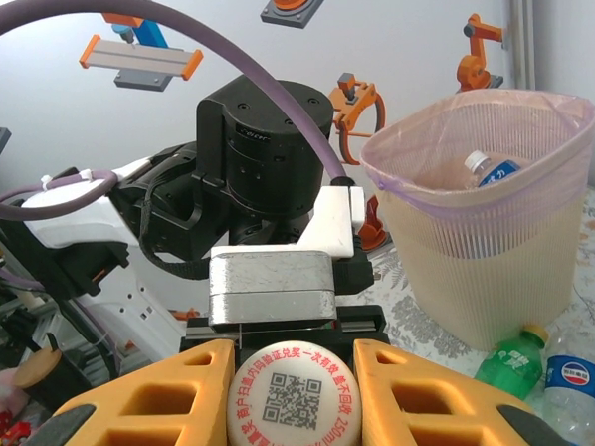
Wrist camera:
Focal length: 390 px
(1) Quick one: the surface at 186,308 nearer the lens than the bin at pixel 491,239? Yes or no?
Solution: no
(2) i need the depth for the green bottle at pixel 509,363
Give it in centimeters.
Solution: 49.4 cm
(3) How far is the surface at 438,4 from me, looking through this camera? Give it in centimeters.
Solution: 71.2 cm
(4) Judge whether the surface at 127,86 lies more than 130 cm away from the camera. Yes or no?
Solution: no
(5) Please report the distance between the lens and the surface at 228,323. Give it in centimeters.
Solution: 10.7 cm
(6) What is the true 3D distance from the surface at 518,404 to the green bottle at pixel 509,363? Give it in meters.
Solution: 0.509 m
